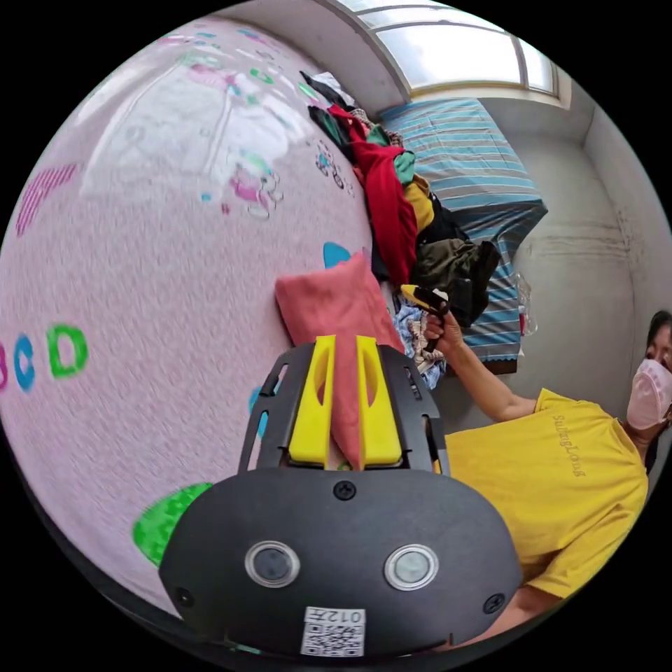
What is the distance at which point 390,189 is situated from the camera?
1.647ft

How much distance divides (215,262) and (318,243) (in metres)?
0.221

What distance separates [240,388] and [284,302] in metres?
0.118

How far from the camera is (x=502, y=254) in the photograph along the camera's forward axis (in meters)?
0.946

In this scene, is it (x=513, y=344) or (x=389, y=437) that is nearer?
(x=389, y=437)

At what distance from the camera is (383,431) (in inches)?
2.75

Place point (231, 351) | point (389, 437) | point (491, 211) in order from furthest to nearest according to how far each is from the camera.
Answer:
point (491, 211)
point (231, 351)
point (389, 437)

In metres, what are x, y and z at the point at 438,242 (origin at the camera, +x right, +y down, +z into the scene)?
(0.470, -0.466, 0.790)

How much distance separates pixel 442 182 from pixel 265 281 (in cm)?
138.4

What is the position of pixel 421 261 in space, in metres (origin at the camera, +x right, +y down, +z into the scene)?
(0.362, -0.350, 0.774)

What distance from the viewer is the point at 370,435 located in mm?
69

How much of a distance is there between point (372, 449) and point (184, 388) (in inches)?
7.22

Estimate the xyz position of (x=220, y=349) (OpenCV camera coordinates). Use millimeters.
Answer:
(-127, 8, 191)

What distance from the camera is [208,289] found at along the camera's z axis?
0.591 feet

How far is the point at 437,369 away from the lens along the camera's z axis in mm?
779

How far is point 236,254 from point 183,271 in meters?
0.073

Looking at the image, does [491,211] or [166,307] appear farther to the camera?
[491,211]

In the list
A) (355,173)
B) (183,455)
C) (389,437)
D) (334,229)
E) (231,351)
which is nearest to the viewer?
(389,437)

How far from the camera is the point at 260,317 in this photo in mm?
239

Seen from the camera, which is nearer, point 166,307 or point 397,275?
point 166,307

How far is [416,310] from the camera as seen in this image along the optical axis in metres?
0.721

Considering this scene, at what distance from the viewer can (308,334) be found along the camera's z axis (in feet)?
0.830

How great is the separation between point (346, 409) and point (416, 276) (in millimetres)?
706
